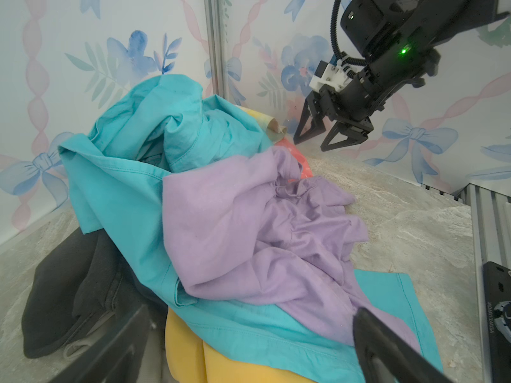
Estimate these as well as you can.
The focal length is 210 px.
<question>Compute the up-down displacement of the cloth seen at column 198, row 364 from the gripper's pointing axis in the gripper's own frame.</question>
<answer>0.161m down</answer>
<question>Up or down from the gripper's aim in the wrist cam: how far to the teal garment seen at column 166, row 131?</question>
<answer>0.041m up</answer>
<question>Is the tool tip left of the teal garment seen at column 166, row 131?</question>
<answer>no</answer>
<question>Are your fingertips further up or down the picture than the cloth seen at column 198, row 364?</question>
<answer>up</answer>
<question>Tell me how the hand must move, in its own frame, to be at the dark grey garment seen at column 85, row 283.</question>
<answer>0.195m left, 0.116m down, 0.127m forward</answer>
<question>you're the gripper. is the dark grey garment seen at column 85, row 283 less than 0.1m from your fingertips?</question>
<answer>no</answer>
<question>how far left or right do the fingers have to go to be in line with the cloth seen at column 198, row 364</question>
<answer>0.052m left</answer>
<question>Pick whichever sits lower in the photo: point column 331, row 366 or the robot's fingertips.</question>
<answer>point column 331, row 366</answer>
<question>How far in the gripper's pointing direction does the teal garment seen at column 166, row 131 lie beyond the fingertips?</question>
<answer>roughly 0.184m</answer>
